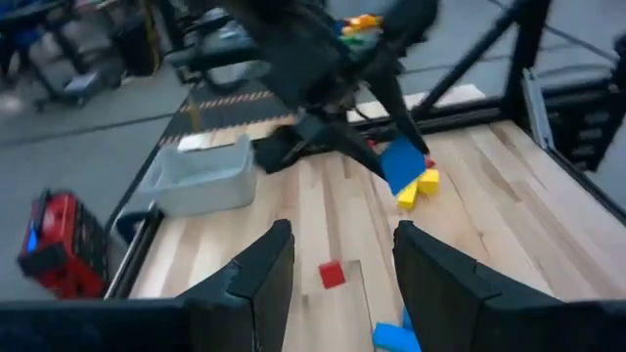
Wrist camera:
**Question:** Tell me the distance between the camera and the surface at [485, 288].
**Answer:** ~6.2 centimetres

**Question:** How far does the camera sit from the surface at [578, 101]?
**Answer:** ~62.5 centimetres

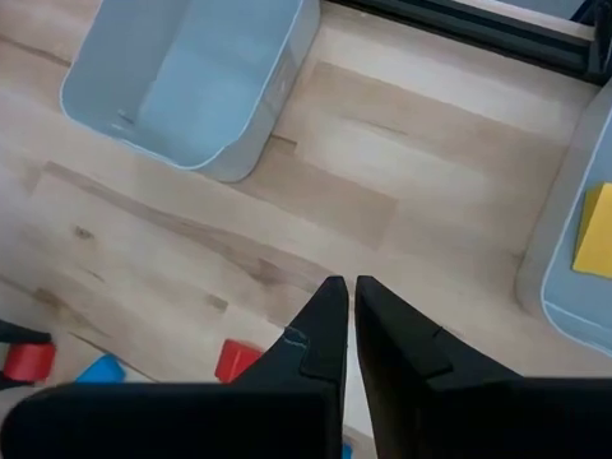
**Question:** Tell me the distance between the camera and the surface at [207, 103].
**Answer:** ~36.8 centimetres

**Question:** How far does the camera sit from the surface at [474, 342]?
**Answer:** ~30.3 centimetres

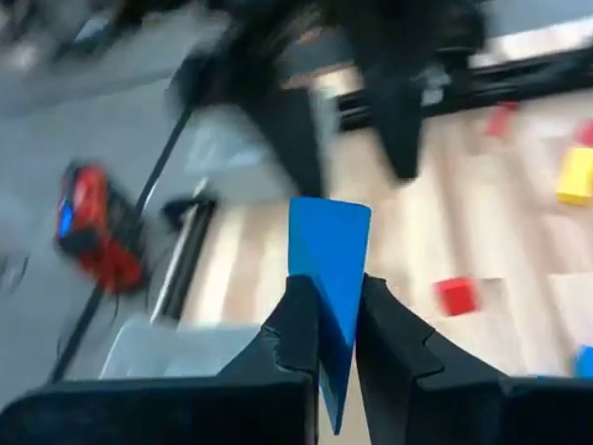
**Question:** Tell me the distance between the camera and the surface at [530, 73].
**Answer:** ~55.7 centimetres

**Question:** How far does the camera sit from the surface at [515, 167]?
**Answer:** ~47.7 centimetres

